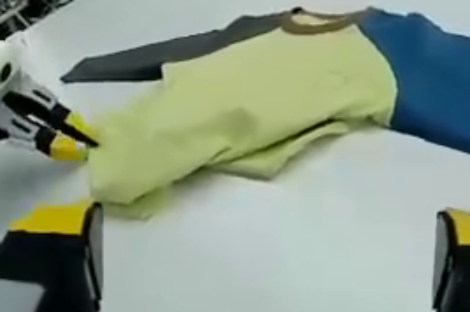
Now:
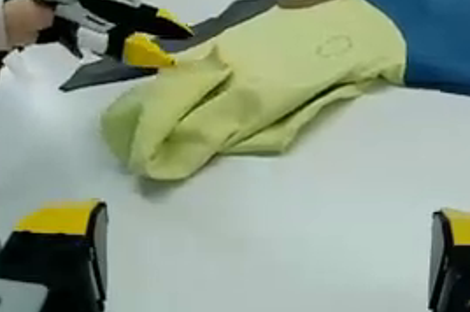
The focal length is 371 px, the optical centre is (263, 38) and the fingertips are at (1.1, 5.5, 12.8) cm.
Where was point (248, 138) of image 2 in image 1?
[240, 159]
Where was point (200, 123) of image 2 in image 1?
[195, 138]
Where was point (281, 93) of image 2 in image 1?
[275, 120]
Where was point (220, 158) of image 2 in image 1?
[211, 175]
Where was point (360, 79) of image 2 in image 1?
[350, 118]
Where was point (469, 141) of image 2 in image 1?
[443, 190]
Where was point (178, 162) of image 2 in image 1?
[170, 175]
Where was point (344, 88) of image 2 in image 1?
[334, 124]
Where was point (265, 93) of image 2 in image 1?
[260, 118]
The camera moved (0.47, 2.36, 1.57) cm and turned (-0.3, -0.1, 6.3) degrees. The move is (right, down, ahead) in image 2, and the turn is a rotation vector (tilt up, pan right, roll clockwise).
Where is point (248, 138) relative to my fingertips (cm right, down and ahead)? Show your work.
Same point in image 1: (240, 159)
Lens distortion: too large to triangulate
Estimated depth ≈ 26.7 cm
Right of the camera ≈ -1.1 cm
Down from the camera ≈ 7.4 cm
Offset = (right, down, depth) - fingertips = (-1.1, 7.4, 26.7) - (1.1, 5.5, 12.8) = (-2.2, 1.9, 13.9) cm
Between the fingers? no
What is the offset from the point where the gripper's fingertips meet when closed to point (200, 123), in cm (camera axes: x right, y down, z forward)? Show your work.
Same point in image 1: (195, 138)
Lens distortion: too large to triangulate
Estimated depth ≈ 27.8 cm
Right of the camera ≈ -4.8 cm
Down from the camera ≈ 6.5 cm
Offset = (right, down, depth) - fingertips = (-4.8, 6.5, 27.8) - (1.1, 5.5, 12.8) = (-5.9, 1.0, 15.0) cm
Between the fingers? no
